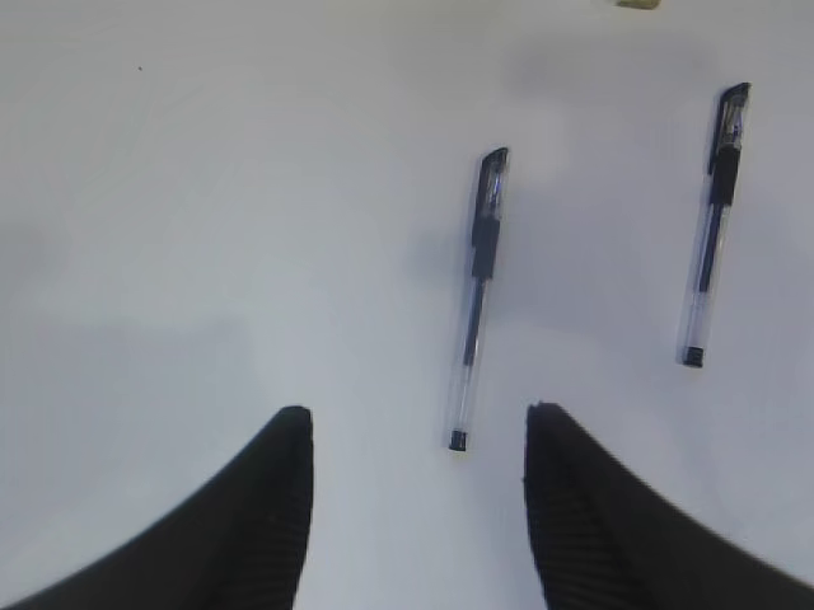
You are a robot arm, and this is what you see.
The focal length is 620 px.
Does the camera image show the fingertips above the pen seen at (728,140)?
No.

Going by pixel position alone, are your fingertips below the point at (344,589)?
No.

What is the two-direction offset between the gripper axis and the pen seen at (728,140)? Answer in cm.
Shift 15.9 centimetres to the right and 2.6 centimetres up.

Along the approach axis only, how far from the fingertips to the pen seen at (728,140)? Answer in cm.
22.6 centimetres from the fingertips.

